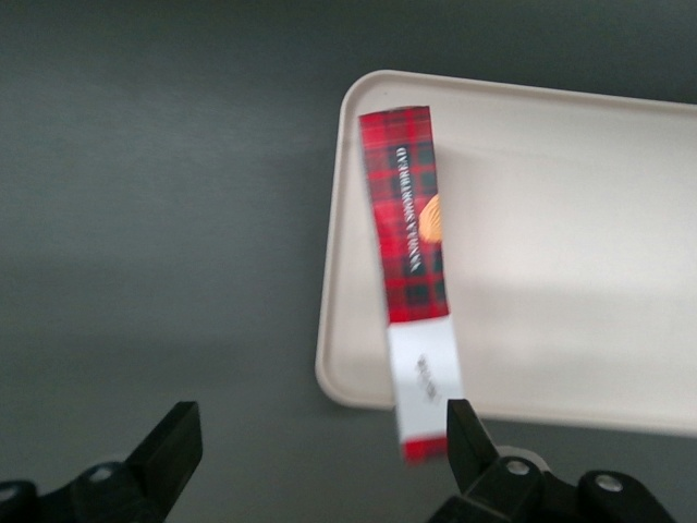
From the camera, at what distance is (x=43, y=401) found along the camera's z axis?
35.4cm

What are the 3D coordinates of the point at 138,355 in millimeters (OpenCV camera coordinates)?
(-177, 74, 350)

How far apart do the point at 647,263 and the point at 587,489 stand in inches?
12.80

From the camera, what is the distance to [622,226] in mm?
345

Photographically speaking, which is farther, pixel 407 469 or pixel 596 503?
pixel 407 469

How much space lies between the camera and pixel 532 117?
13.05 inches

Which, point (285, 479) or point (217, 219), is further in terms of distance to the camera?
point (285, 479)

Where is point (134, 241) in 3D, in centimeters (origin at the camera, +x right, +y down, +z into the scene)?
(-17.5, -2.1, 33.9)

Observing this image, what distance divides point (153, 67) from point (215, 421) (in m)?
0.290

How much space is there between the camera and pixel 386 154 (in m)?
0.235

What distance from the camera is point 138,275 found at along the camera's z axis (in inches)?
13.48

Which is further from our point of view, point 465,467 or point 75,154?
point 75,154

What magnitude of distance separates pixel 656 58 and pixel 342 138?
0.826 ft

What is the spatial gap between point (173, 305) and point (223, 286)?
0.147 feet

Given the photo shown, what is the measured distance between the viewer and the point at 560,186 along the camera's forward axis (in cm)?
33.9

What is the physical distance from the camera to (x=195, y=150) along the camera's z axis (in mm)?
331

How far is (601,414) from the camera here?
1.198 feet

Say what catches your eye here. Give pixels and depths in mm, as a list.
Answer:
- red box (413, 263): 243 mm
